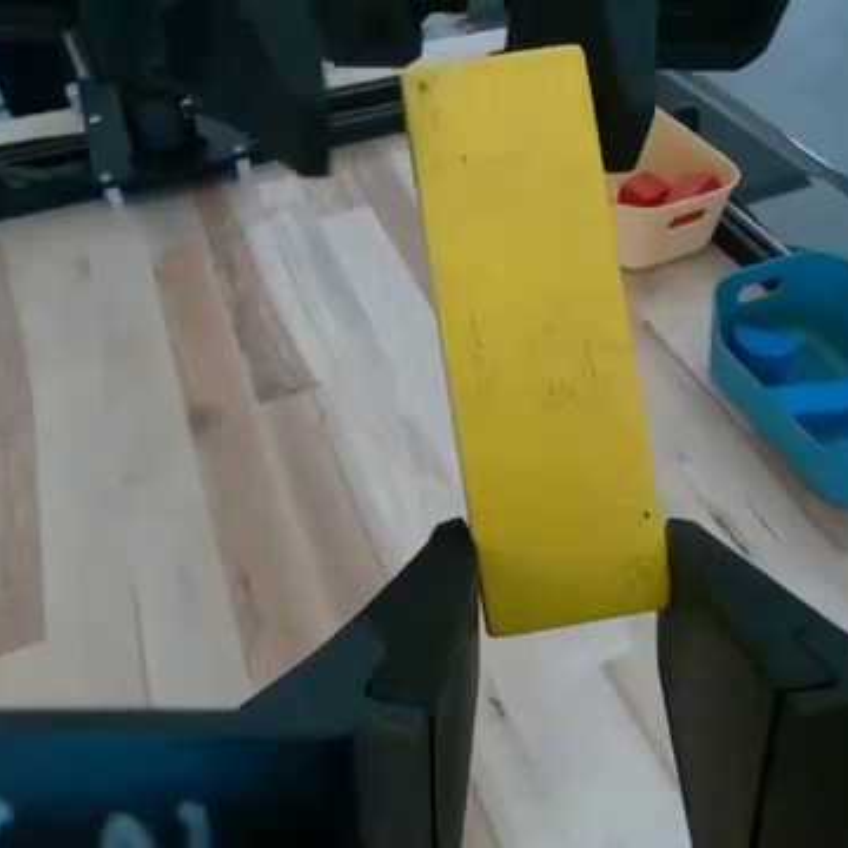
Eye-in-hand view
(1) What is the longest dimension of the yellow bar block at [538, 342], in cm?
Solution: roughly 8 cm
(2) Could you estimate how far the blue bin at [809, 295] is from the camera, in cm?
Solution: roughly 49 cm
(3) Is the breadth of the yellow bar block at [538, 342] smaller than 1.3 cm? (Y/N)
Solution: N
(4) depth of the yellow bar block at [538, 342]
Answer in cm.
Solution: roughly 10 cm
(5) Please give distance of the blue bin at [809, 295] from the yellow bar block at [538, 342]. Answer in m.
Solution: roughly 0.45 m
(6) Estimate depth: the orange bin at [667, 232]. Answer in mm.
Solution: roughly 540 mm
